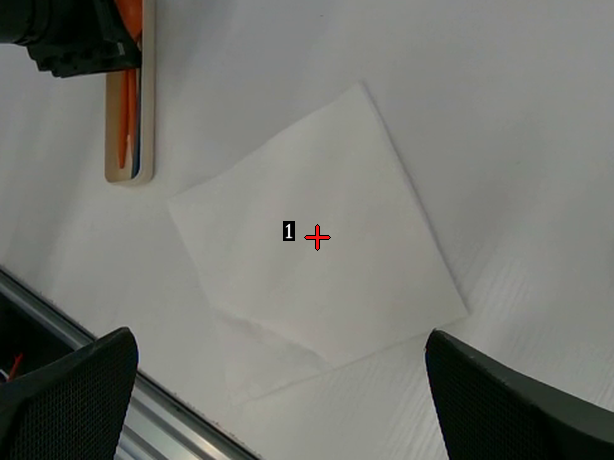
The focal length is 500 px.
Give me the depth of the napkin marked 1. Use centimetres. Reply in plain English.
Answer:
It's roughly 40 cm from the lens.
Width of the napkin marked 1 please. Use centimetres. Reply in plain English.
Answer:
It's about 20 cm across.
